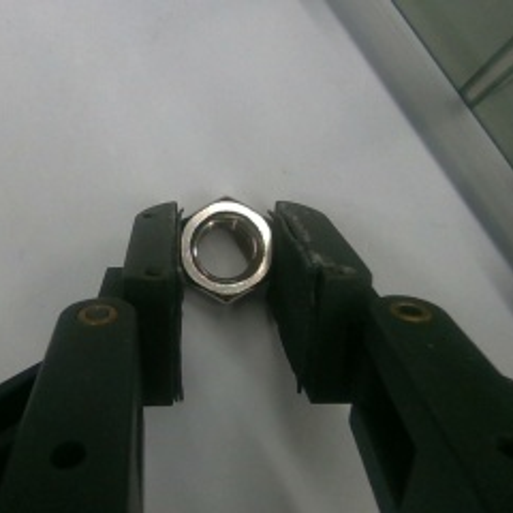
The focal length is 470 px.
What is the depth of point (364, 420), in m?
0.075
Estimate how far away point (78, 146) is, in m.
0.117
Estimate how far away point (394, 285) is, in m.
0.108
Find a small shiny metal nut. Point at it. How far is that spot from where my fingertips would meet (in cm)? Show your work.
Where the fingertips would meet: at (230, 283), depth ≈ 11.2 cm
Small shiny metal nut: at (227, 216), depth ≈ 9.6 cm
Forward = object depth - fingertip depth = 9.6 - 11.2 = -1.6 cm
Right of the fingertips ≈ -0.2 cm
Down from the fingertips ≈ -1.5 cm
Distance = √(forward² + right² + down²) = √((-1.6)² + (-0.2)² + (-1.5)²) = 2.2 cm
